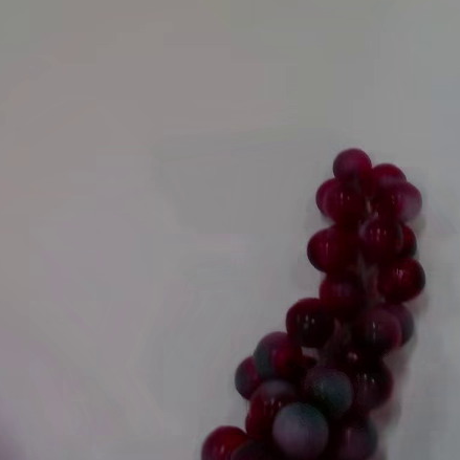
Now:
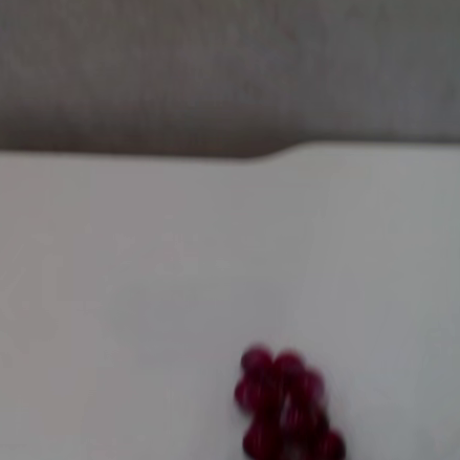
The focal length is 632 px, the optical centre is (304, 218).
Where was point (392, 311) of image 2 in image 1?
out of view
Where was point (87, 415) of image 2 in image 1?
[120, 236]
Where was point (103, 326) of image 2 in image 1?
[129, 144]
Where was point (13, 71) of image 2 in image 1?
out of view
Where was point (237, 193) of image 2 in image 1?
out of view
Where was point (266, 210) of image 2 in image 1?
[305, 8]
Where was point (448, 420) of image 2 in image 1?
out of view
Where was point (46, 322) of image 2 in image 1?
[66, 141]
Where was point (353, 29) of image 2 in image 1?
out of view
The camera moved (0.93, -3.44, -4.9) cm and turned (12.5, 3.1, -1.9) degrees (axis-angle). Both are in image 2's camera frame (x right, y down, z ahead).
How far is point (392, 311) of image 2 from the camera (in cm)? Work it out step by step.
In image 1: out of view, so can't triangulate
Depth by eye ≈ 37.7 cm
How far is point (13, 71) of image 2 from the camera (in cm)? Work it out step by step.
In image 1: out of view, so can't triangulate
Depth by eye ≈ 52.4 cm
